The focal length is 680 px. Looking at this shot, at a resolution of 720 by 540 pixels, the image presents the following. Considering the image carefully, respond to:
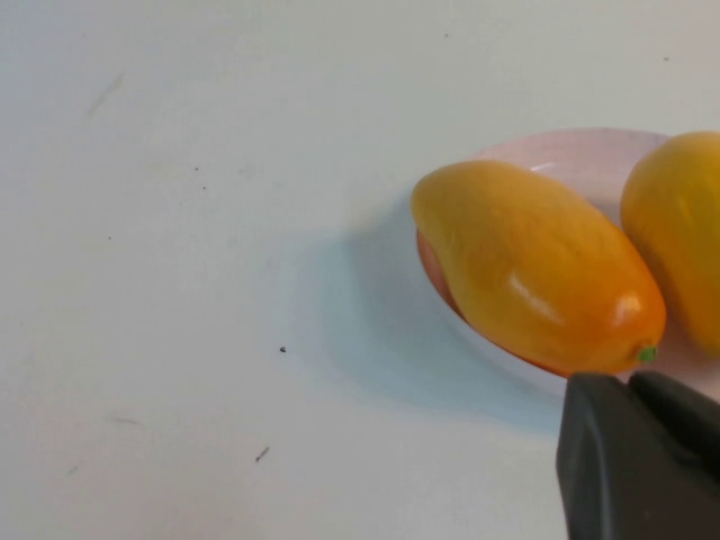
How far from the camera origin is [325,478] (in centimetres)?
24.1

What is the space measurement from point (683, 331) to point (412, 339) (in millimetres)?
107

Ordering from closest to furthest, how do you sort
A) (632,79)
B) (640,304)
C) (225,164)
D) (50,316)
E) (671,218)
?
(640,304)
(671,218)
(50,316)
(225,164)
(632,79)

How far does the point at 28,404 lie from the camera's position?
268 millimetres

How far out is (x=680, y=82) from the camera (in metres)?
0.439

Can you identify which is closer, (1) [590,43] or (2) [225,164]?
(2) [225,164]

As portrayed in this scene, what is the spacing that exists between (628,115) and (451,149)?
0.113 meters

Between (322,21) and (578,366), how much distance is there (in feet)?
1.248

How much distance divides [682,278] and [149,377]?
0.207 meters

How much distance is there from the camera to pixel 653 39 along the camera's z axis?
48.5 cm

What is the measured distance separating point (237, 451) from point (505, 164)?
156mm

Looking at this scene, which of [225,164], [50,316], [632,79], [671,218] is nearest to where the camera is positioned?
[671,218]

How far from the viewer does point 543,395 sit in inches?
10.43

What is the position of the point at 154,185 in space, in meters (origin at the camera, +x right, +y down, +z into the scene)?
(-0.109, -0.054, 0.371)

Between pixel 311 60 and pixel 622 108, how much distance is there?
8.13 inches

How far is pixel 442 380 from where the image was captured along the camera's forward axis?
271 mm

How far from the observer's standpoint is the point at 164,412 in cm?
26.3

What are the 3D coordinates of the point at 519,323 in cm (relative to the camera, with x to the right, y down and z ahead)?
(5.6, 1.3, 23.6)

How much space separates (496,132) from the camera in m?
0.402

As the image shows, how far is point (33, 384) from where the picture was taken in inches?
10.82

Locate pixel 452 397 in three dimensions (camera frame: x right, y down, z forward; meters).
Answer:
(0.038, 0.044, 0.265)

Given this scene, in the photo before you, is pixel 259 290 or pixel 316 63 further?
pixel 316 63
